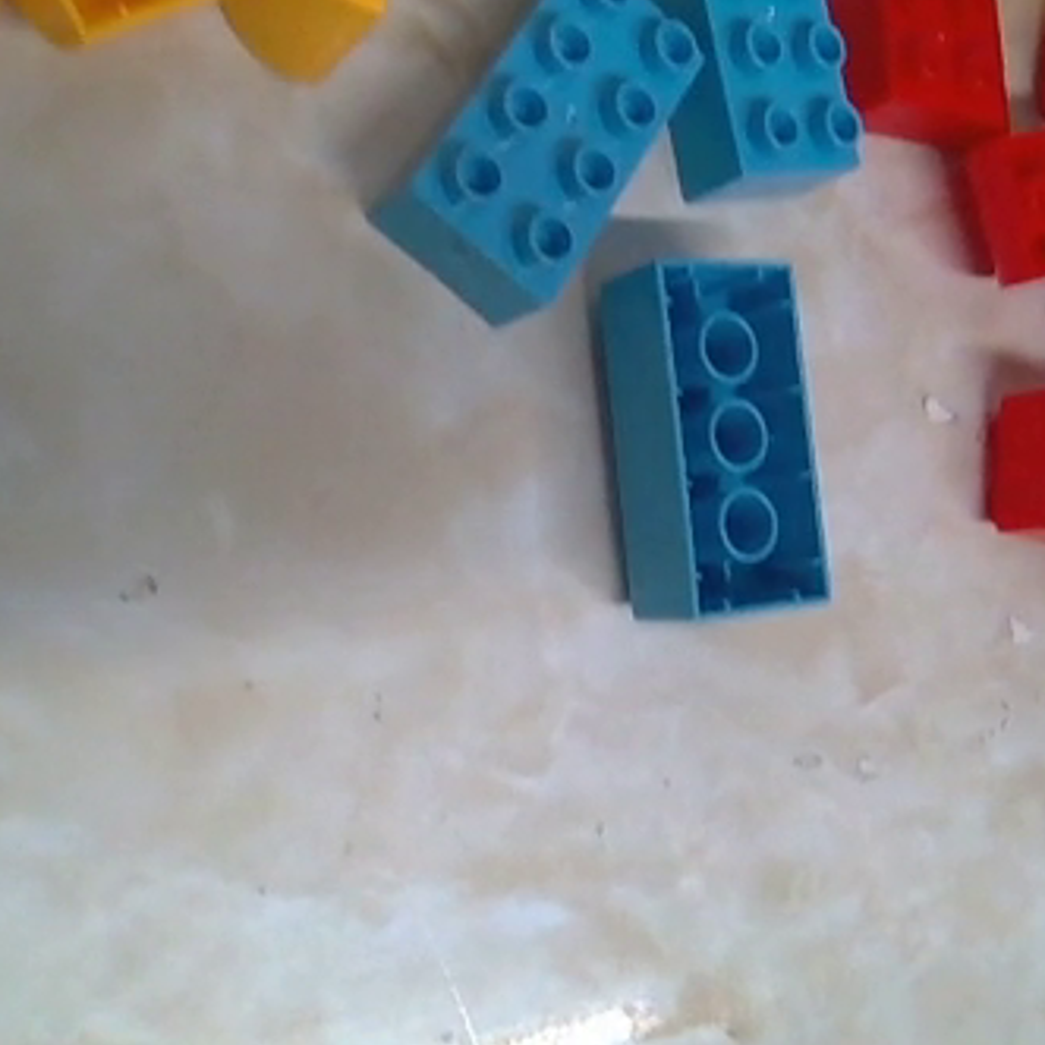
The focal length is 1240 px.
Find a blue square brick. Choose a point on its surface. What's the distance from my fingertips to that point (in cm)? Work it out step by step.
Where the fingertips would meet: pixel (528, 896), depth ≈ 9.4 cm
Blue square brick: pixel (514, 196), depth ≈ 21.0 cm
Ahead = object depth - fingertip depth = 21.0 - 9.4 = 11.6 cm
Right of the fingertips ≈ -0.1 cm
Down from the fingertips ≈ -7.6 cm
Total distance = sqrt(ahead^2 + right^2 + down^2) = sqrt(11.6^2 + (-0.1)^2 + (-7.6)^2) = 13.9 cm
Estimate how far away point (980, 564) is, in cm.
28.0
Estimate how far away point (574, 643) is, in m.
0.23
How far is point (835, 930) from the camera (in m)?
0.25
